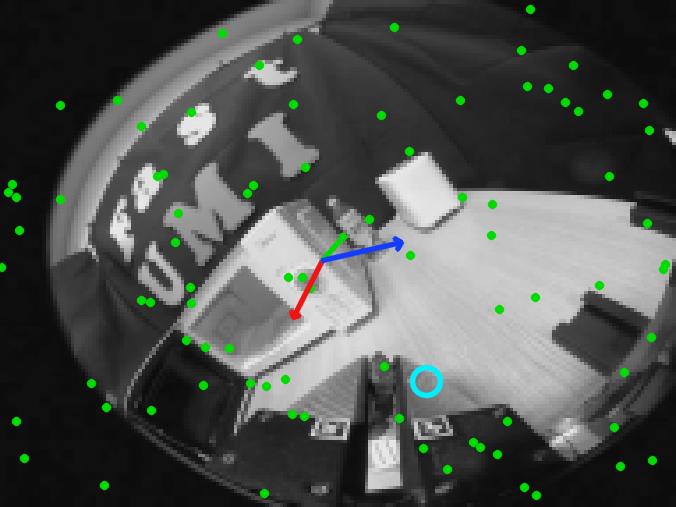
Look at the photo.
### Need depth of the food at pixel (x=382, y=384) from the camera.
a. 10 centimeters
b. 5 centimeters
a. 10 centimeters

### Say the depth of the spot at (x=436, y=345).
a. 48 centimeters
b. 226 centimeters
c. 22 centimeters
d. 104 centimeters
c. 22 centimeters

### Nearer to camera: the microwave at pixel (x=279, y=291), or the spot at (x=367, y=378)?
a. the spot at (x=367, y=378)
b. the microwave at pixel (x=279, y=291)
a. the spot at (x=367, y=378)

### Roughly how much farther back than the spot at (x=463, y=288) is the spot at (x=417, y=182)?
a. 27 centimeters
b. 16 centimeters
b. 16 centimeters

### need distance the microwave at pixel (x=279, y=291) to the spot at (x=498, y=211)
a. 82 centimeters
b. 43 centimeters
b. 43 centimeters

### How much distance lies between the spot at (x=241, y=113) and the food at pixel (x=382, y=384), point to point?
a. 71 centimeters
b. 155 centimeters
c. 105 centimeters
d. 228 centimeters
c. 105 centimeters

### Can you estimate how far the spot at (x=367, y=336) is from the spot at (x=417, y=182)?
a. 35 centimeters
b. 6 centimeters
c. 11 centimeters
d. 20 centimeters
a. 35 centimeters

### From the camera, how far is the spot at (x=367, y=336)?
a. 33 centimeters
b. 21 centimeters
a. 33 centimeters

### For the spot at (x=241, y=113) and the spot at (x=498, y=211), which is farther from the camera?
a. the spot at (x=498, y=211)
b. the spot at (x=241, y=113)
b. the spot at (x=241, y=113)

